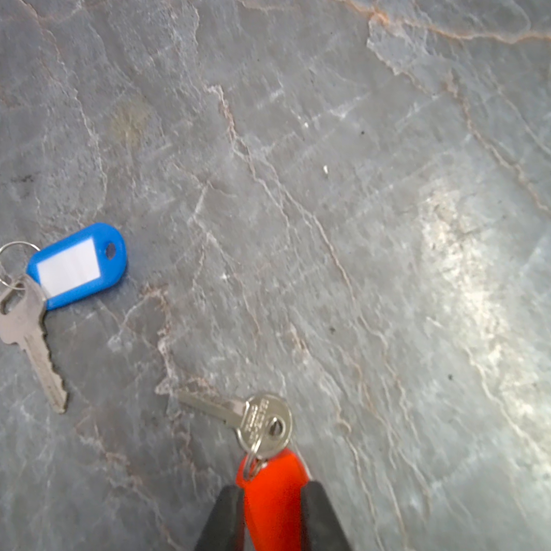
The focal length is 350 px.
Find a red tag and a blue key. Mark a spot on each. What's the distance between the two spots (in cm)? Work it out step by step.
Red tag: pixel (274, 488), depth ≈ 10.4 cm
Blue key: pixel (74, 268), depth ≈ 12.9 cm
Gap across the image ≈ 9.7 cm
Depth gap = 12.9 - 10.4 = 2.5 cm
Total distance = √(gap across the image² + depth gap²) = √(9.7² + 2.5²) = 10.0 cm
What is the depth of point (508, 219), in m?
0.108
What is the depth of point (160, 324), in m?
0.125
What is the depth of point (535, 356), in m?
0.099
